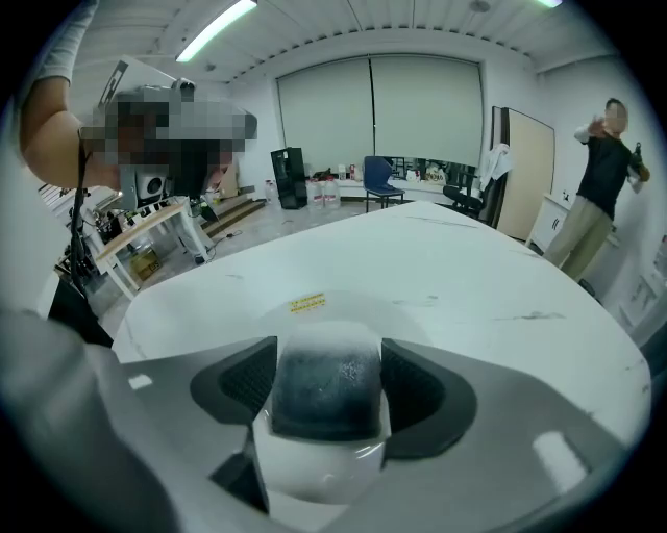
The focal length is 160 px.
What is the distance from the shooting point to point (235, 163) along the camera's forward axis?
10.202 feet

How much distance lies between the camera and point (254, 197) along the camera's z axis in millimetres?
3575

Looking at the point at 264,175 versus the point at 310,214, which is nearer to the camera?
the point at 310,214

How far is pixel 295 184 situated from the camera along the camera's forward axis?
2.667m

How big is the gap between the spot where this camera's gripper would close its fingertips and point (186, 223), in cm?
196.2

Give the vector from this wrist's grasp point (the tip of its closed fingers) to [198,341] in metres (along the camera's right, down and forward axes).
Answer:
(-0.153, 0.044, 0.038)

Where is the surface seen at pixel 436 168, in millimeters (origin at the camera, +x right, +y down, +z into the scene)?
(1868, -1670, 2226)

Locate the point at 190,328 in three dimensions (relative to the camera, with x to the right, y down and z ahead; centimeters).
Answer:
(-18.4, 8.7, 15.7)

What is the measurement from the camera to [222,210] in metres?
2.811

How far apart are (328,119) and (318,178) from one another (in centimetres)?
116.8

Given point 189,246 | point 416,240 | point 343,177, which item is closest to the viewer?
point 416,240

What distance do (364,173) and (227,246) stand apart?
216.8 centimetres

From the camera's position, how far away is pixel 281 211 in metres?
2.894

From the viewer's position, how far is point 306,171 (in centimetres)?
305.9

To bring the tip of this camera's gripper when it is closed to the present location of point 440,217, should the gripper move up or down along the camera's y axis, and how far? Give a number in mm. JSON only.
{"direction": "up", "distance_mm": 154}

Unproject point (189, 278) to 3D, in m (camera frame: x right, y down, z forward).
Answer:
(-0.248, 0.028, 0.220)

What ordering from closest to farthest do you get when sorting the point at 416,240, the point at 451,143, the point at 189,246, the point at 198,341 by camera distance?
the point at 198,341, the point at 416,240, the point at 189,246, the point at 451,143

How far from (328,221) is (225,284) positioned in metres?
2.242

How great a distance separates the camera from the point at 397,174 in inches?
102.75

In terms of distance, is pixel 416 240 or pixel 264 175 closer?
pixel 416 240

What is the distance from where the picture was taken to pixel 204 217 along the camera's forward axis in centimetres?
188.4

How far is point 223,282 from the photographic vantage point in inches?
8.28

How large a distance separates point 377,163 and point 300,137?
1.850 metres

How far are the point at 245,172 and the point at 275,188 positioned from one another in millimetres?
1187

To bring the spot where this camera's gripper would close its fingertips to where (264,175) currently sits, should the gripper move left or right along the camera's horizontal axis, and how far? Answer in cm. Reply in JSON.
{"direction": "left", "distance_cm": 154.9}

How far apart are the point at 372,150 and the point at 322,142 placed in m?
0.973

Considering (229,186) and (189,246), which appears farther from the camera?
(229,186)
